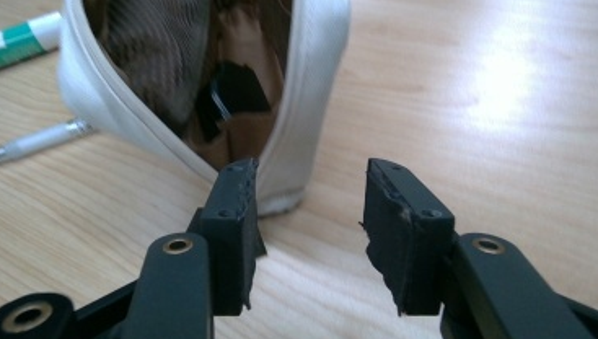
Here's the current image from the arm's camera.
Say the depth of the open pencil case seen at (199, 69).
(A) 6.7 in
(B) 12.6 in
A
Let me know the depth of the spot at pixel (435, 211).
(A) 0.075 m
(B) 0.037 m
A
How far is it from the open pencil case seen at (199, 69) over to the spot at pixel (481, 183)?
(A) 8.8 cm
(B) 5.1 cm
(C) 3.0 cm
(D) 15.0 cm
D
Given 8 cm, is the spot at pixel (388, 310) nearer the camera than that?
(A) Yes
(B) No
B
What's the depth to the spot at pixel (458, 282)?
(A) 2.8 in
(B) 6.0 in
A
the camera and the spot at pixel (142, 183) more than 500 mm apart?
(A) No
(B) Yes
A
